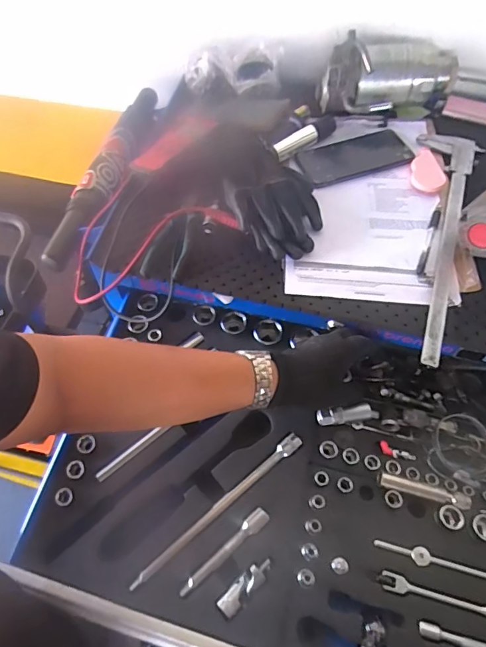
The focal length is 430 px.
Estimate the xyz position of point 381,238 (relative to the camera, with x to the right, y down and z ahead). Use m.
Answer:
(0.182, -0.114, 0.603)

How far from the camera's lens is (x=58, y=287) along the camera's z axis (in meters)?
0.861

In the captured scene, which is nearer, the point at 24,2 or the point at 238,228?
the point at 238,228

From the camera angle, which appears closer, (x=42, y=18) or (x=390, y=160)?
(x=390, y=160)

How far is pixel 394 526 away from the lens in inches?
19.64

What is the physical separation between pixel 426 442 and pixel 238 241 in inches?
13.36

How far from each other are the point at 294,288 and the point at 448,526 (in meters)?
0.314

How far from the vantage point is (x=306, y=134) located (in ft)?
2.196

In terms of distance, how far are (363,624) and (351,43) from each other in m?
0.749

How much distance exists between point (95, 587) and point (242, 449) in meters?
0.216

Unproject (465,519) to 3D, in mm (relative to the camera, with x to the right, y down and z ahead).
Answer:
(239, 214, 503)

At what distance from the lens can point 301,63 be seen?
765 millimetres

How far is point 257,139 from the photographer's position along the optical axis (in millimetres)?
650

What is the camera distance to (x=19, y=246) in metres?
0.789

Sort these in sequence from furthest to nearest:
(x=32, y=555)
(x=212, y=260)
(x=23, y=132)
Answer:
1. (x=23, y=132)
2. (x=212, y=260)
3. (x=32, y=555)

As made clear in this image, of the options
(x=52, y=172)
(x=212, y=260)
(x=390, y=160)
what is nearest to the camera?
(x=212, y=260)

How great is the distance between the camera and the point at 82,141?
1033mm

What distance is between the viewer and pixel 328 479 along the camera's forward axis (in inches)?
20.32

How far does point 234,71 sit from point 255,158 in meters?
0.282

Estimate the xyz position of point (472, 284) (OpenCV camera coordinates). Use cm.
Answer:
(27.6, -4.8, 56.1)

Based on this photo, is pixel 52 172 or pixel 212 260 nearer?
pixel 212 260

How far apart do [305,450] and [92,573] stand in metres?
0.275

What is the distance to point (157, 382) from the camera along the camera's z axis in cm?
43.4
